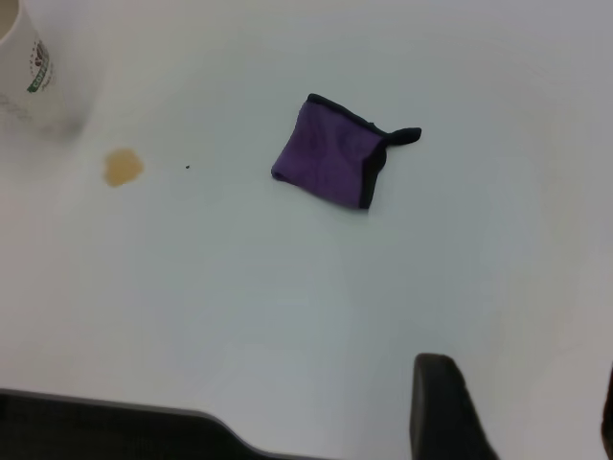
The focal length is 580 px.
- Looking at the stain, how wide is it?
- ~4.1 centimeters
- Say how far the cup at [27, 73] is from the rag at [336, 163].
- ~29.6 centimeters
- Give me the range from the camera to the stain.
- ~59.5 centimeters
